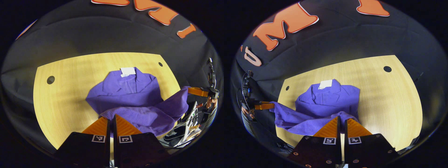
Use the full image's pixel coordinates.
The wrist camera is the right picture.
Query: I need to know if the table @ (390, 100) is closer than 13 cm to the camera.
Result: No
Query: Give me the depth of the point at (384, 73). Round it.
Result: 38 cm
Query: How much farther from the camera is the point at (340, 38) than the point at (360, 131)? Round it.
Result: 22 cm
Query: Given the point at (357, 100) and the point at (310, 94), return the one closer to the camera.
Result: The point at (357, 100)
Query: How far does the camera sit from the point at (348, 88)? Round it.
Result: 39 cm
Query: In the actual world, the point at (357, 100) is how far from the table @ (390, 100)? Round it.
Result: 17 cm
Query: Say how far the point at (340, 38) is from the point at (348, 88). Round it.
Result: 30 cm
